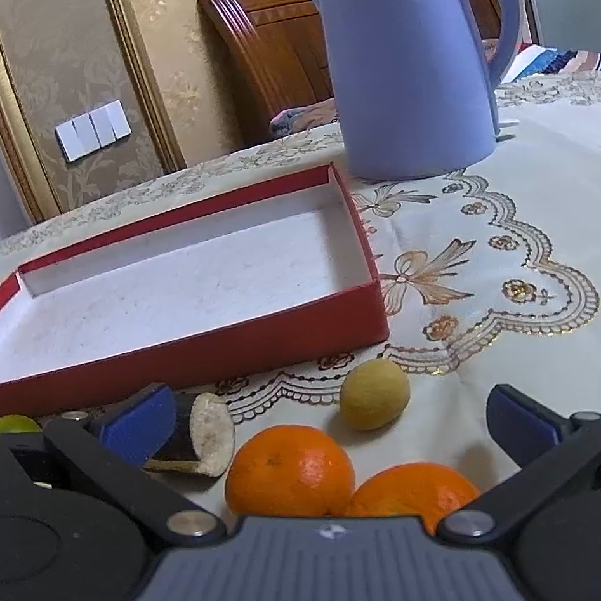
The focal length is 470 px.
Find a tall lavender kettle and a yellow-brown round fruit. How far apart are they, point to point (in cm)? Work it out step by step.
Tall lavender kettle: at (412, 77), depth: about 37.7 cm
Yellow-brown round fruit: at (377, 389), depth: about 17.5 cm
Offset in the image plane: about 21.7 cm
Depth offset = 37.7 - 17.5 = 20.2 cm
Straight-line distance = sqrt(offset in the image plane^2 + depth offset^2) = sqrt(21.7^2 + 20.2^2) = 29.6 cm
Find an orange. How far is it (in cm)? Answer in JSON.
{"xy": [292, 469], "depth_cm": 13.6}
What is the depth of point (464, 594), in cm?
4.3
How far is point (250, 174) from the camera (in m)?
0.553
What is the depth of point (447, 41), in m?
0.368
